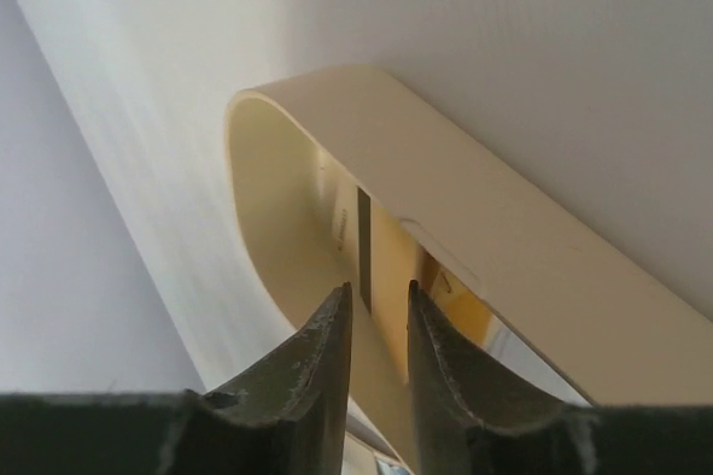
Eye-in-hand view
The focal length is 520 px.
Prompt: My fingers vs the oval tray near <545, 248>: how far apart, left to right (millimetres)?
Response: right by 38 mm

